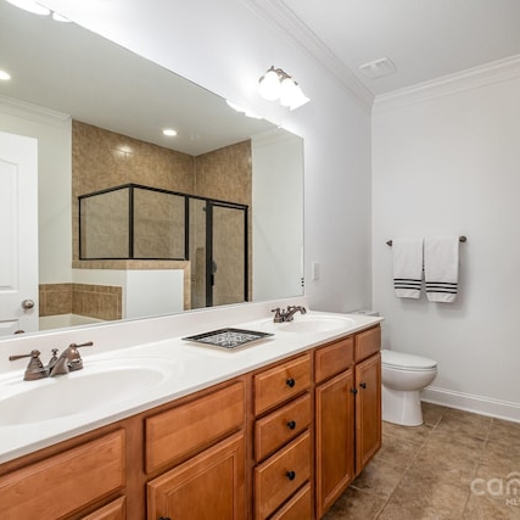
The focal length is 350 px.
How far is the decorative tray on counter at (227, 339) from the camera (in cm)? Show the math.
Edges: (184, 337), (270, 337)
Actual span ≈ 35.3 cm
Apparent span = 270 − 184 = 86 px
Distance from the camera = focal length × actual span / apparent span = 350 × 35.3 / 86 = 143.7 cm
